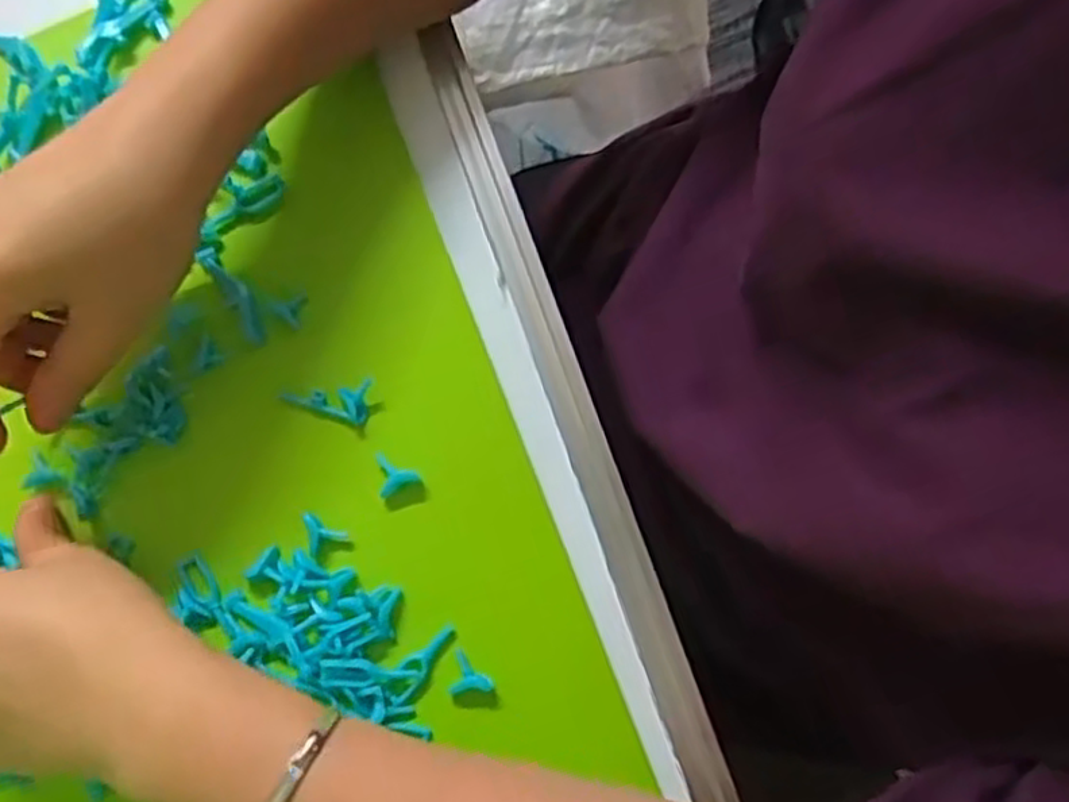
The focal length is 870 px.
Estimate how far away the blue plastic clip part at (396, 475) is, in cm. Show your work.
Edge pixels: (381, 483), (423, 483)
Real size ≈ 1.8 cm
Size in pixels = 423 − 381 = 42 px
Depth = focal length × real size / size in pixels = 870 × 1.8 / 42 = 37.3 cm
